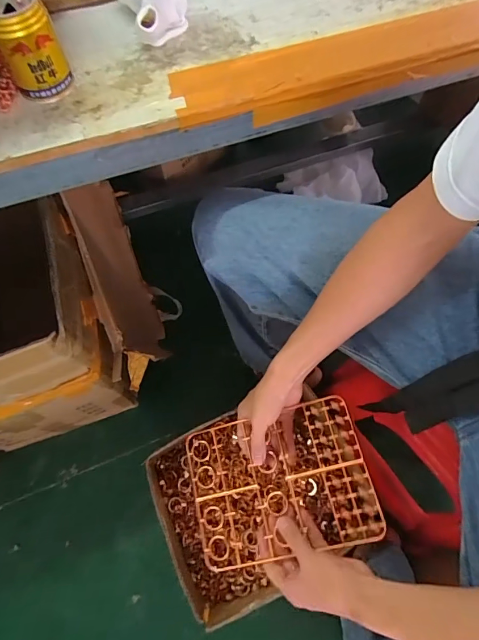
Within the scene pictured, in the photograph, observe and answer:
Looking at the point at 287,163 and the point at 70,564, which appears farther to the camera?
the point at 287,163

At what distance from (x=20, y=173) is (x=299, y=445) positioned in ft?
2.084

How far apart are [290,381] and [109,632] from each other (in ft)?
2.369

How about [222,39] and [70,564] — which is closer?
[222,39]

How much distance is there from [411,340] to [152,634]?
807 millimetres

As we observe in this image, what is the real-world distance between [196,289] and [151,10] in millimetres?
728

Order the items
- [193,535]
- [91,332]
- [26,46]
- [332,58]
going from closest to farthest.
[26,46] → [332,58] → [91,332] → [193,535]

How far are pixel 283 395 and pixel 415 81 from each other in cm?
45.2

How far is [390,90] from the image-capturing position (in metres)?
0.500

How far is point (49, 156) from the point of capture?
40.9cm

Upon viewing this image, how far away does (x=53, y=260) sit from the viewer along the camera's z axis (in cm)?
62.8

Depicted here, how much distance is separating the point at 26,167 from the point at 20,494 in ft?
2.581

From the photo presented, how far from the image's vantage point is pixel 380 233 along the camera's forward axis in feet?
1.278

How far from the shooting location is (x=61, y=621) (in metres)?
0.827

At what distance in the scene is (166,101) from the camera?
426mm

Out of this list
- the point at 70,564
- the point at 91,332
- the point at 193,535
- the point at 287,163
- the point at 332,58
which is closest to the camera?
the point at 332,58

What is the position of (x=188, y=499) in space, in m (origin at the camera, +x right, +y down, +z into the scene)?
(-0.098, 0.340, 0.761)

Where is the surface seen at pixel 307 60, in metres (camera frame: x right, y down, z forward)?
(0.083, -0.316, 0.450)

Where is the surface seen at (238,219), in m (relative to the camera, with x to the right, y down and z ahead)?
(-0.001, -0.133, 0.499)

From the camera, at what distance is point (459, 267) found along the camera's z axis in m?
0.432

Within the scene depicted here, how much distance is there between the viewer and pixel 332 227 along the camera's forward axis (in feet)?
1.516

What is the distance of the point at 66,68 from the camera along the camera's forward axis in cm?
41.1

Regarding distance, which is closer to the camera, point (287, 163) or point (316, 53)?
point (316, 53)
